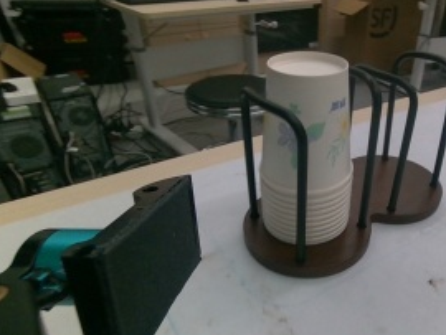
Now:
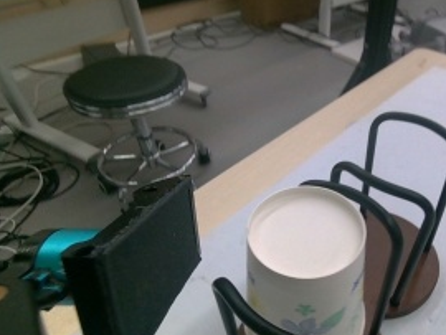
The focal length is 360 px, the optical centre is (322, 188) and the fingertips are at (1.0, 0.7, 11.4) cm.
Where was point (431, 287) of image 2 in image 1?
[430, 211]
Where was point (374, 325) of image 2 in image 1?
[362, 208]
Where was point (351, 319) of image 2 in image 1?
[331, 147]
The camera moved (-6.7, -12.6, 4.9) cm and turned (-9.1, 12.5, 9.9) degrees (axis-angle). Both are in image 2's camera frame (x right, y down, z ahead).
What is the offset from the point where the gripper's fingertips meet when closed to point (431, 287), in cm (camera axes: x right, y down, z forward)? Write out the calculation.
In image 1: (430, 211)
Lens distortion: small
Corrected for the turn = (430, 211) rotated by (9.1, -12.5, -9.9) degrees = (346, 142)
Disparity in y = 142 - 287 = -145 px
Pixels from centre = 142 - 188 = -46 px
Depth = (focal length * move down - pixels from centre * move ahead) / disparity = (360 * (-12.6) - (-46) * 4.9) / (-145) = (-4536 - (-225.4)) / (-145) = -4310.6 / (-145) = 29.7 cm
Right of the camera = (x - centre x) * depth / focal length = (431 - 322) * 29.7 / 360 = 9.0 cm
Down from the camera = (y - centre y) * depth / focal length = (287 - 188) * 29.7 / 360 = 8.2 cm
Offset = (right, down, depth) - fingertips = (9.0, 8.2, 29.7) - (1.0, 0.7, 11.4) = (8.0, 7.5, 18.3) cm
If I closed now, would that point be between the fingertips? no
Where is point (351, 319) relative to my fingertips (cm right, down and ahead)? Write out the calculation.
In image 1: (331, 147)
Lens distortion: small
Corrected for the turn = (331, 147) rotated by (9.1, -12.5, -9.9) degrees = (238, 92)
Disparity in y = 92 - 319 = -227 px
Pixels from centre = 92 - 188 = -96 px
Depth = (focal length * move down - pixels from centre * move ahead) / disparity = (360 * (-12.6) - (-96) * 4.9) / (-227) = (-4536 - (-470.4)) / (-227) = -4065.6 / (-227) = 17.9 cm
Right of the camera = (x - centre x) * depth / focal length = (351 - 322) * 17.9 / 360 = 1.4 cm
Down from the camera = (y - centre y) * depth / focal length = (319 - 188) * 17.9 / 360 = 6.5 cm
Offset = (right, down, depth) - fingertips = (1.4, 6.5, 17.9) - (1.0, 0.7, 11.4) = (0.4, 5.8, 6.5) cm
If I closed now, would that point be between the fingertips? no
